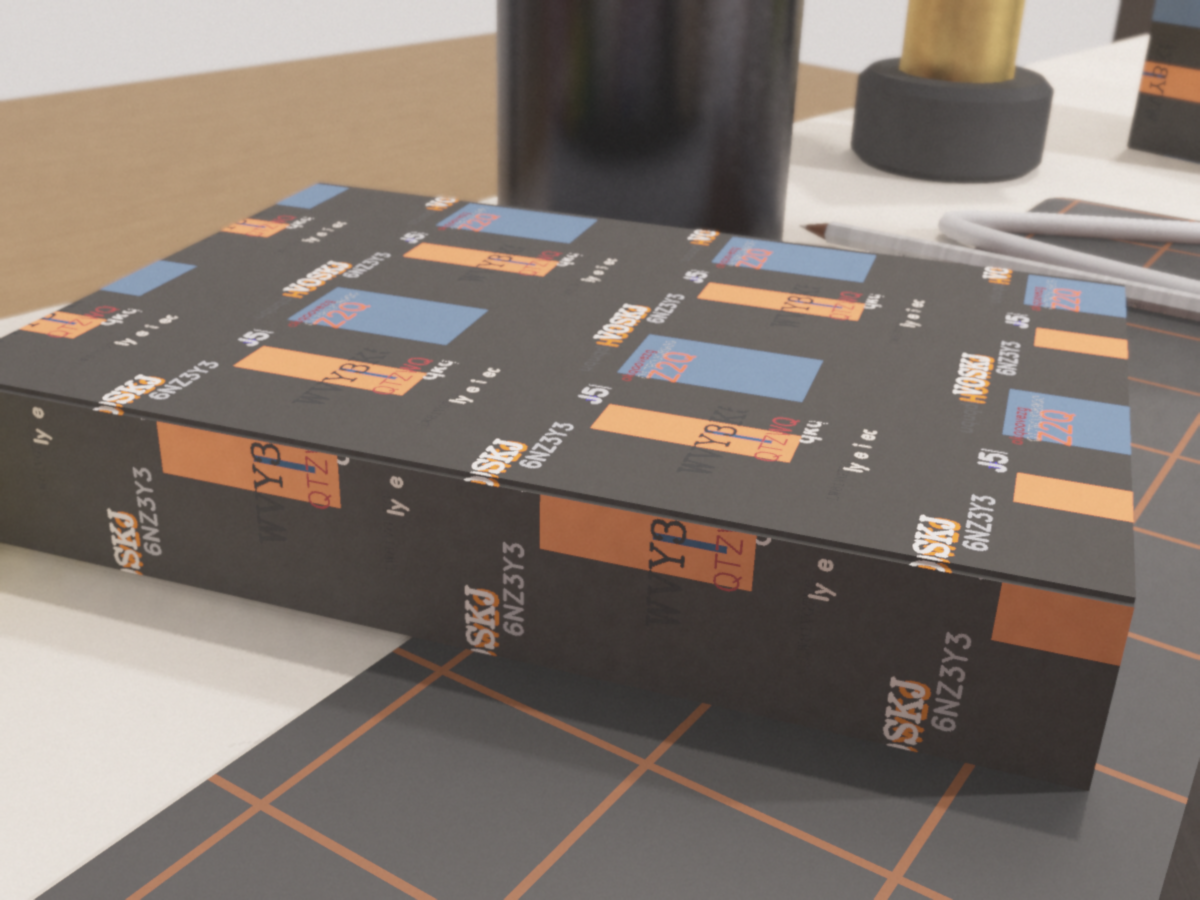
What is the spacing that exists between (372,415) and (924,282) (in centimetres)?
13.3

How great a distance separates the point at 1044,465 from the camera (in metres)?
0.215

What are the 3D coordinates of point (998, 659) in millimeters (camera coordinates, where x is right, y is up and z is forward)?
(57, -30, 190)

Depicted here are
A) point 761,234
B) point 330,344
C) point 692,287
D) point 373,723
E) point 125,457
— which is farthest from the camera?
point 761,234

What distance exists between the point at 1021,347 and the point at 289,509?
0.143m

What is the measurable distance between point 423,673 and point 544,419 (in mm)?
46

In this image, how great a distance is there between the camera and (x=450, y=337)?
10.13 inches

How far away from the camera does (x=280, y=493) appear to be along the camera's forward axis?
22.1 centimetres

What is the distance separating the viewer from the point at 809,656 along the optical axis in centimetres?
20.0

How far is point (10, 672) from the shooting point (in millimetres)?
215

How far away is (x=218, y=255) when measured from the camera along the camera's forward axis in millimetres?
297

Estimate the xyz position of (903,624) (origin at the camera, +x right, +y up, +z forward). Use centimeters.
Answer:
(4.4, -2.5, 19.3)

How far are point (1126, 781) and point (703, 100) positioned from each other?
0.695 feet

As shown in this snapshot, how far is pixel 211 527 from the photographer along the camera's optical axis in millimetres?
229

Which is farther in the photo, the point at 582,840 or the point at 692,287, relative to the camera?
the point at 692,287

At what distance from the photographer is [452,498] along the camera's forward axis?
0.687ft

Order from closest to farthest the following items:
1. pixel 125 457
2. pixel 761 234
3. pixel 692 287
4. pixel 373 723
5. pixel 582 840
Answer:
pixel 582 840 < pixel 373 723 < pixel 125 457 < pixel 692 287 < pixel 761 234

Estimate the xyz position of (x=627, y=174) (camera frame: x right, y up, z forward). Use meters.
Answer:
(0.007, 0.073, 0.355)

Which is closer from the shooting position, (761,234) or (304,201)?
(304,201)

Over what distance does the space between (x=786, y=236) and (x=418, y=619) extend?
0.252m

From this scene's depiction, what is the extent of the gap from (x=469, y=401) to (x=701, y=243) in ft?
0.340

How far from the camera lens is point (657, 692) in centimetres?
21.2
